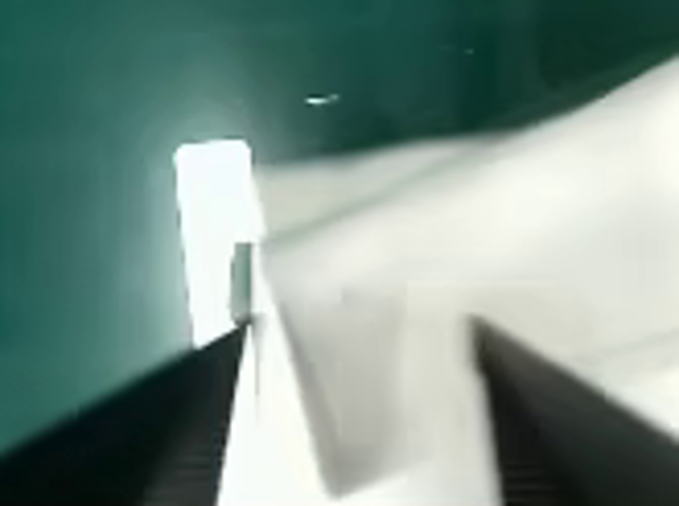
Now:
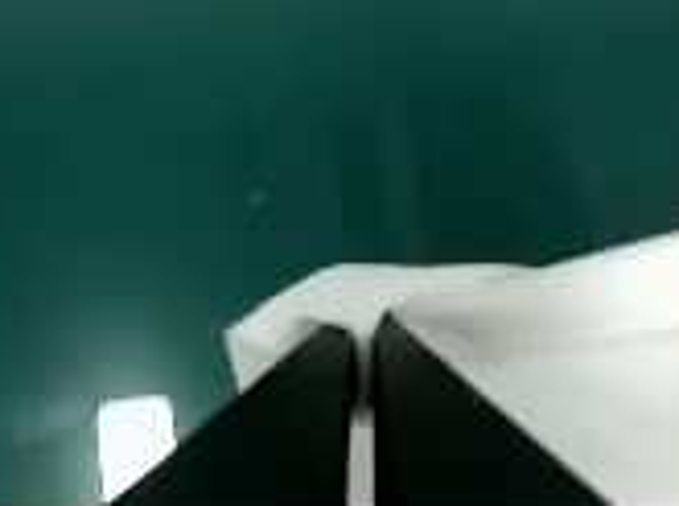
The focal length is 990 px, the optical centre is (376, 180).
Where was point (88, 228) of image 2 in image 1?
[14, 139]
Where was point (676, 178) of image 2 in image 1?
out of view
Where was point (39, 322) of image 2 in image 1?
out of view
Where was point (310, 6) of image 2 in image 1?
out of view
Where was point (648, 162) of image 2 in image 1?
out of view
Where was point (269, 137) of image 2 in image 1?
out of view
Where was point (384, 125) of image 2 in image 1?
out of view
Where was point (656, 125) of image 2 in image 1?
out of view
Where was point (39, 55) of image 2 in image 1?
out of view
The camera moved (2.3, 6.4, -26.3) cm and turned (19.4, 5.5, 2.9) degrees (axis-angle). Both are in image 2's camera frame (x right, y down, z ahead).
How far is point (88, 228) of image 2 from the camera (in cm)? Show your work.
In image 1: (14, 139)
Lens distortion: small
Corrected for the turn = (14, 139) rotated by (-19.4, -5.5, -2.9) degrees = (-113, 512)
Shift in y = 512 − 228 = 284 px
Pixels from centre = 512 − 180 = 332 px
Depth = (focal length × move down − pixels from centre × move ahead) ÷ shift = (990 × 6.4 − 332 × (-26.3)) ÷ 284 = (6336 − (-8731.6)) ÷ 284 = 15067.6 ÷ 284 = 53.1 cm
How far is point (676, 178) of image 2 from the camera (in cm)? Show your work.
In image 1: out of view, so can't triangulate
Estimated depth ≈ 57.5 cm
